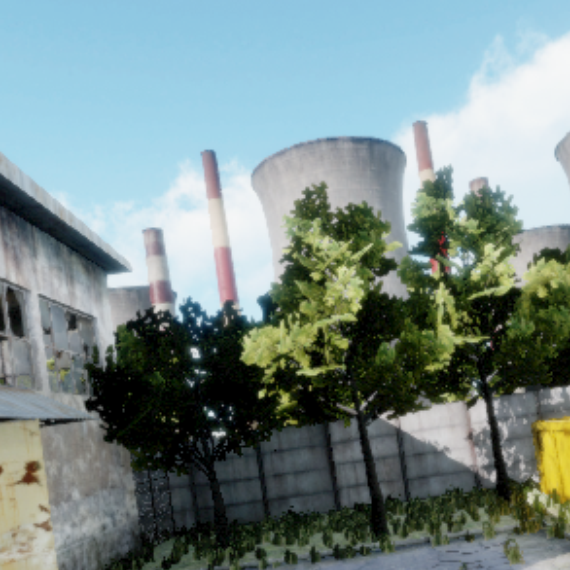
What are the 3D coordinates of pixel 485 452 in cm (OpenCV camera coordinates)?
(821, 687, 2392)

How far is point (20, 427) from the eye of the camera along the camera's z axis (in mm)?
10893

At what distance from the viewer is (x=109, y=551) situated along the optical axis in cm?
1791

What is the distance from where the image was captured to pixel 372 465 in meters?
17.5

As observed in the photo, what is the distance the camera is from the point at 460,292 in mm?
22282

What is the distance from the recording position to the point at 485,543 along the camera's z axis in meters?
14.1

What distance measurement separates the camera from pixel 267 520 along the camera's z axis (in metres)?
22.8

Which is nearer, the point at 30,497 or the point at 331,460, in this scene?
the point at 30,497

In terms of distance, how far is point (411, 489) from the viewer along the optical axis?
78.5 feet

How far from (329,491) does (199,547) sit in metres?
7.05

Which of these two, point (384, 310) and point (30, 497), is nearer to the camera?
point (30, 497)

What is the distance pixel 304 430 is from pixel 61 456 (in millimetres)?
10797

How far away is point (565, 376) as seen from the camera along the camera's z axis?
24777 millimetres

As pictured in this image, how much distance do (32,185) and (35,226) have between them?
6.30ft

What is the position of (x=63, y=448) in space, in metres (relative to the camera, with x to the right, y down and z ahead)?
(-5.83, 4.46, 16.67)

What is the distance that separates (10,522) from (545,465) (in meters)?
16.0

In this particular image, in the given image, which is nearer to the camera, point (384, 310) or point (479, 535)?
point (479, 535)

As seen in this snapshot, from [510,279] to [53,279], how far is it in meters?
13.7

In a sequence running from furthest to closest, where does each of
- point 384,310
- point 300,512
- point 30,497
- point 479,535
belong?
point 300,512, point 384,310, point 479,535, point 30,497

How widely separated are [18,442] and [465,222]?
15.8 meters

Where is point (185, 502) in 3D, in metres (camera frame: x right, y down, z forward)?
(-4.05, 9.06, 24.86)

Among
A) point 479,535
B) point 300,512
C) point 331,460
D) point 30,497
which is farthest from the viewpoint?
point 331,460

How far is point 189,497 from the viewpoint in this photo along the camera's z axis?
24.9m
